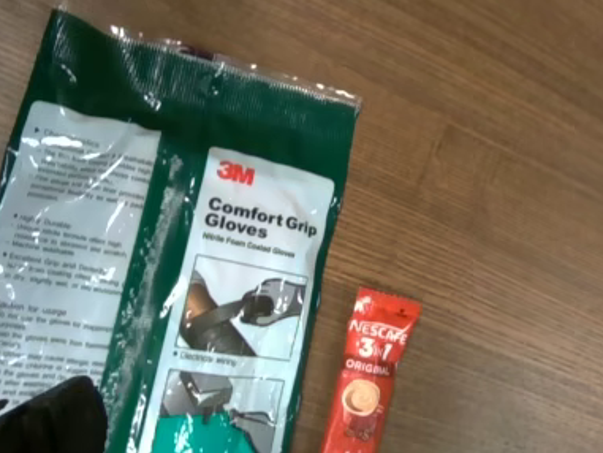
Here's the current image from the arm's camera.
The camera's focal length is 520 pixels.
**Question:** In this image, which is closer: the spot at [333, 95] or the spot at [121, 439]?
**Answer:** The spot at [121, 439]

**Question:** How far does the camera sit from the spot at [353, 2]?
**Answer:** 259 millimetres

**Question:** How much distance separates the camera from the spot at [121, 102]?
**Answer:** 227 millimetres

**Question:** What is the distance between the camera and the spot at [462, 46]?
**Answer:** 271 millimetres

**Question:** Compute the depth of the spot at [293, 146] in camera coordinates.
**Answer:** 242 millimetres

